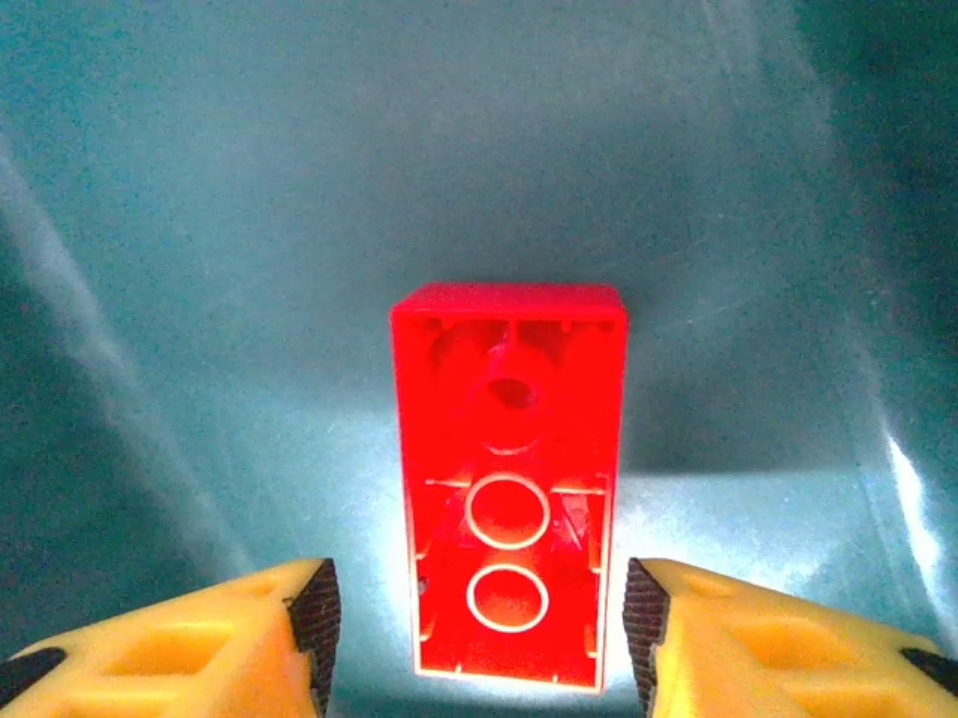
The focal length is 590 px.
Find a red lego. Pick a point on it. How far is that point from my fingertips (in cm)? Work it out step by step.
Where the fingertips would meet: at (483, 587), depth ≈ 9.3 cm
Red lego: at (506, 367), depth ≈ 8.5 cm
Forward = object depth - fingertip depth = 8.5 - 9.3 = -0.8 cm
Right of the fingertips ≈ 0.3 cm
Down from the fingertips ≈ -3.5 cm
Total distance = sqrt(forward^2 + right^2 + down^2) = sqrt((-0.8)^2 + 0.3^2 + (-3.5)^2) = 3.6 cm
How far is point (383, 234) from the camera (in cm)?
10.2
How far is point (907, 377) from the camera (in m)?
0.09
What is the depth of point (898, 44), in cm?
8.0
